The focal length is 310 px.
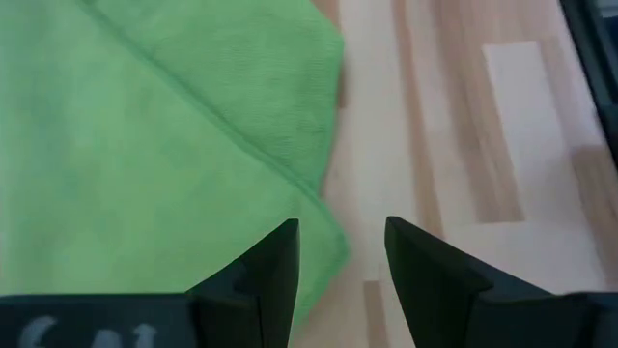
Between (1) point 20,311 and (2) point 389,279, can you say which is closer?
(1) point 20,311

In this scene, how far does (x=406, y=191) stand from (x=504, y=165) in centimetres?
6.1

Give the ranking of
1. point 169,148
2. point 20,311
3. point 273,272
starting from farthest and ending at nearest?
point 169,148 > point 273,272 > point 20,311

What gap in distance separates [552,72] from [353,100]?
12.9cm

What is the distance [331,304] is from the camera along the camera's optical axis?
0.539 feet

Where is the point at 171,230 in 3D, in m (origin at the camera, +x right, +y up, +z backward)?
(-0.081, -0.031, -0.181)

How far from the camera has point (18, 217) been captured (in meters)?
0.188

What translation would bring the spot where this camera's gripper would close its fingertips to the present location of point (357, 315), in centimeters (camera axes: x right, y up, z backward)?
(1.4, -5.3, -5.2)

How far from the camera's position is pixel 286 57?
0.211 metres

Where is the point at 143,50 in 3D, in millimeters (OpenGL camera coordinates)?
(-119, 89, -219)

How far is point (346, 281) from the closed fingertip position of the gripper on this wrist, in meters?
0.069

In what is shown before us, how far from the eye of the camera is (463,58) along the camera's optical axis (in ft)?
0.673

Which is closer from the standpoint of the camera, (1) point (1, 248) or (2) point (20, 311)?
(2) point (20, 311)

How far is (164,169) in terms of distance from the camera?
0.630 feet

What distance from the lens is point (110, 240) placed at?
181 millimetres

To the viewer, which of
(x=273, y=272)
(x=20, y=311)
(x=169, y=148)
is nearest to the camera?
(x=20, y=311)

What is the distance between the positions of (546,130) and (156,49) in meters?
0.260

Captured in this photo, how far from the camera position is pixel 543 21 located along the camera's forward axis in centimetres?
21.1

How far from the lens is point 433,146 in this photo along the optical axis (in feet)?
0.617

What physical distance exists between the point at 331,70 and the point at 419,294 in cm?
16.3

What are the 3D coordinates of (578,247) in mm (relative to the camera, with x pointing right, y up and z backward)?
(143, -38, -166)

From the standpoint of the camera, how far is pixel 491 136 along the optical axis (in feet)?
0.616

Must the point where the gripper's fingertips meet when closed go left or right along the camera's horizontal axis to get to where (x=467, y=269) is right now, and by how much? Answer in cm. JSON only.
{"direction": "right", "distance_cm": 2.3}

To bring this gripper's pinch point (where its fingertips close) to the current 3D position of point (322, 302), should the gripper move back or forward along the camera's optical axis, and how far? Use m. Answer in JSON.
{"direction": "forward", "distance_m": 0.055}

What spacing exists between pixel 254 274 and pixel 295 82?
0.532ft

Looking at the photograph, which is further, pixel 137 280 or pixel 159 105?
pixel 159 105

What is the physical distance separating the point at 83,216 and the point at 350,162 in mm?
163
